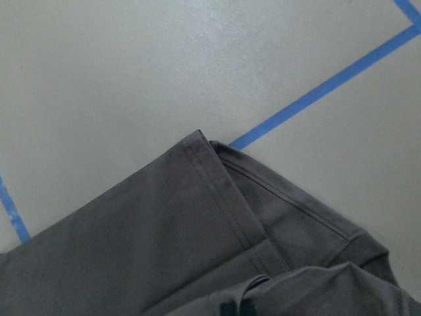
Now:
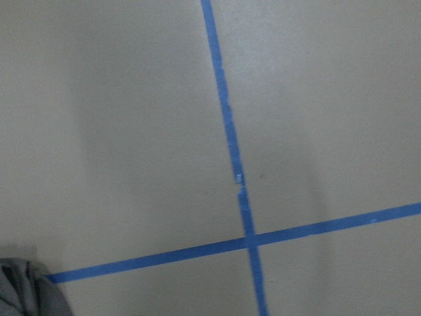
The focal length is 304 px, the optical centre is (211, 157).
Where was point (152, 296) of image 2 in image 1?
[343, 124]
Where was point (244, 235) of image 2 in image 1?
[411, 23]
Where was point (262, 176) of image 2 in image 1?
out of view
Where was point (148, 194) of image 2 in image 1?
[290, 30]
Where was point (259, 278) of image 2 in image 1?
out of view
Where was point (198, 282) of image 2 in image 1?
[386, 89]
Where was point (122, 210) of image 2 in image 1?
[269, 57]
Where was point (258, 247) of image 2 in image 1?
out of view
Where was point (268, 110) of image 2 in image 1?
out of view
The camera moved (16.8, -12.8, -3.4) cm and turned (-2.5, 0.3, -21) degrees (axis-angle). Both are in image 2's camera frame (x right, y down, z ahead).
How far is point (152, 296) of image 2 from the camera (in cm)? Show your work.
In image 1: (343, 124)
Lens distortion: small
Without the rotation = (343, 124) rotated by (2.5, -0.3, 21) degrees = (347, 160)
Shift in x = 347 - 152 = 195 px
Pixels from centre = 347 - 211 = 136 px
Depth = (focal length * move right - pixels from centre * move ahead) / shift = (304 * 16.8 - 136 * (-3.4)) / 195 = (5107.2 - (-462.4)) / 195 = 5569.6 / 195 = 28.6 cm
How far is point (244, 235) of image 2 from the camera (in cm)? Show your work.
In image 1: (411, 23)
Lens distortion: small
Without the rotation = (411, 23) rotated by (2.5, -0.3, 21) degrees = (449, 90)
Shift in x = 449 - 244 = 205 px
Pixels from centre = 449 - 211 = 238 px
Depth = (focal length * move right - pixels from centre * move ahead) / shift = (304 * 16.8 - 238 * (-3.4)) / 205 = (5107.2 - (-809.2)) / 205 = 5916.4 / 205 = 28.9 cm
